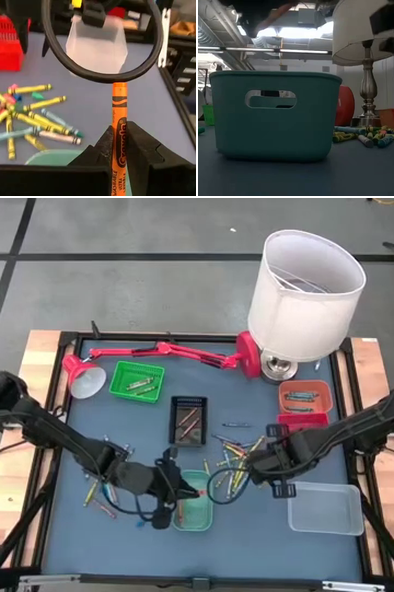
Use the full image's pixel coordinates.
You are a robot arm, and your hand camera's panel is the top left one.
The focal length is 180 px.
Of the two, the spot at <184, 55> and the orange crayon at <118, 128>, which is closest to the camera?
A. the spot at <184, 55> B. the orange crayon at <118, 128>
B
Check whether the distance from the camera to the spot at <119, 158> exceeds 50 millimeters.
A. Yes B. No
A
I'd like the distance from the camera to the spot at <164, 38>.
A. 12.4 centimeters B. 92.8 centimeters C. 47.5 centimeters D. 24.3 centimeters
C
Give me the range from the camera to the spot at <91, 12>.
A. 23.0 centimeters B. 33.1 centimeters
A
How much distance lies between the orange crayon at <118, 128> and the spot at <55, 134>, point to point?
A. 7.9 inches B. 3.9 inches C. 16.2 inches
A
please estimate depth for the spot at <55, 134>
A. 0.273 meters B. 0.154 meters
A
